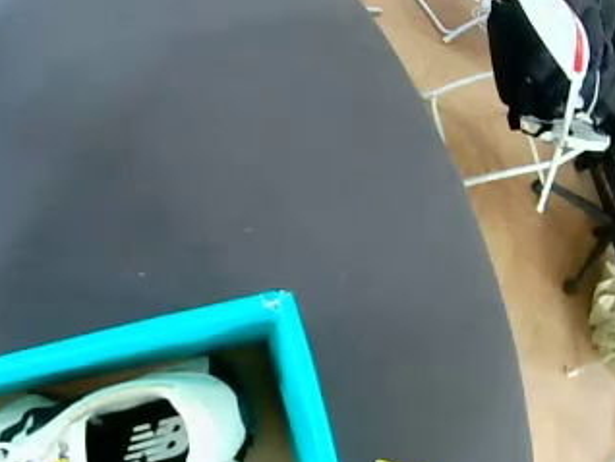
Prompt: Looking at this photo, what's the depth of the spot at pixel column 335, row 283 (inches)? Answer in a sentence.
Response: The camera sees the spot at pixel column 335, row 283 at a depth of 13.8 inches.

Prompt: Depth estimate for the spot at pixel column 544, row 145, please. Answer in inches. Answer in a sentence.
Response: The spot at pixel column 544, row 145 sits 55.4 inches from the camera.

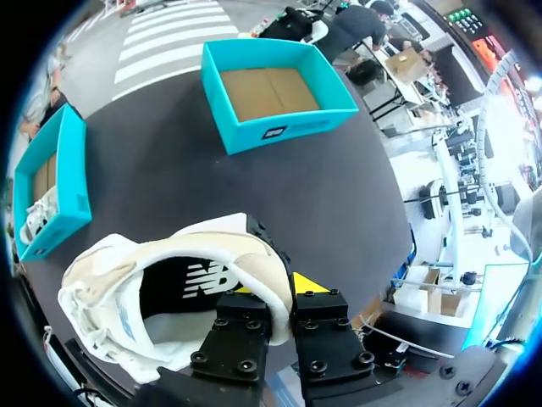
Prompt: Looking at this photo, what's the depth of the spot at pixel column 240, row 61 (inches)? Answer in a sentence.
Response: The camera sees the spot at pixel column 240, row 61 at a depth of 15.7 inches.

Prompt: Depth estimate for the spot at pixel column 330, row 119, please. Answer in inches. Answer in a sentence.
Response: The spot at pixel column 330, row 119 sits 17.2 inches from the camera.

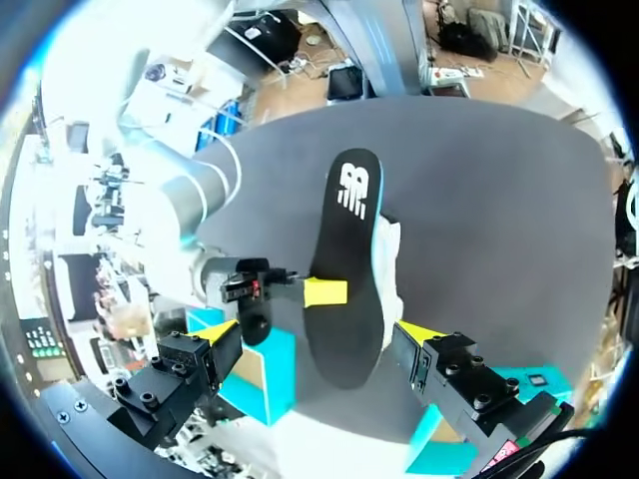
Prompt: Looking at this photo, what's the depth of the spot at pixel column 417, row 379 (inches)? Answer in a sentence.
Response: The camera sees the spot at pixel column 417, row 379 at a depth of 2.7 inches.

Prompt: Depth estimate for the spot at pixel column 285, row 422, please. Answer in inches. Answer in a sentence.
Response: The spot at pixel column 285, row 422 sits 24.0 inches from the camera.

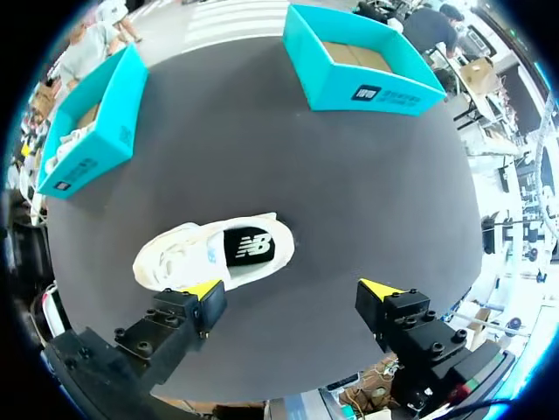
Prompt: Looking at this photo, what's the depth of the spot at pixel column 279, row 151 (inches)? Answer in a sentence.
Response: The camera sees the spot at pixel column 279, row 151 at a depth of 13.0 inches.

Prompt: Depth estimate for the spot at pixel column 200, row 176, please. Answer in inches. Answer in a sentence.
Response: The spot at pixel column 200, row 176 sits 11.9 inches from the camera.

